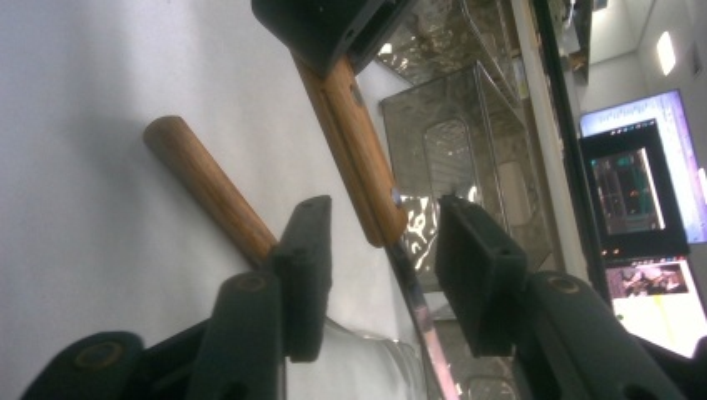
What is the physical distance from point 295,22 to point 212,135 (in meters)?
0.08

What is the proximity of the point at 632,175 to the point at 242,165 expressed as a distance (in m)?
1.78

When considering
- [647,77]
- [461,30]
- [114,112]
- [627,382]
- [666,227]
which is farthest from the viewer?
[647,77]

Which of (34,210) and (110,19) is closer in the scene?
(34,210)

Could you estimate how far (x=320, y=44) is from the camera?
0.07 m

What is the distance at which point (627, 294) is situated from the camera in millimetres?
1518

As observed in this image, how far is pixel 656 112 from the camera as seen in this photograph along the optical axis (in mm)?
2822

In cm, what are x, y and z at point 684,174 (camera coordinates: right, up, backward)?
(251.4, 19.6, -273.0)

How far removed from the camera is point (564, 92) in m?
1.20

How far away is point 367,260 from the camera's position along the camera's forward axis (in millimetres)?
225

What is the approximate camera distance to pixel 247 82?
6.53 inches

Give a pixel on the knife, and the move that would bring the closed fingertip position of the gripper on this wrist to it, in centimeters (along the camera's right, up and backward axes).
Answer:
(367, 179), offset (-0.5, 1.1, 2.6)

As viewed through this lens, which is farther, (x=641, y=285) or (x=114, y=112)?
(x=641, y=285)

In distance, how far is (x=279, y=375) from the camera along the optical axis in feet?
0.16

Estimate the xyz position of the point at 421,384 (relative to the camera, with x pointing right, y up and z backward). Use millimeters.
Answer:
(47, -128, -250)

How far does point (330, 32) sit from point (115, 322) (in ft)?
0.32

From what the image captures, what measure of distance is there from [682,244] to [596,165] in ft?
1.40

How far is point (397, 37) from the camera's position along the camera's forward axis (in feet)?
0.90
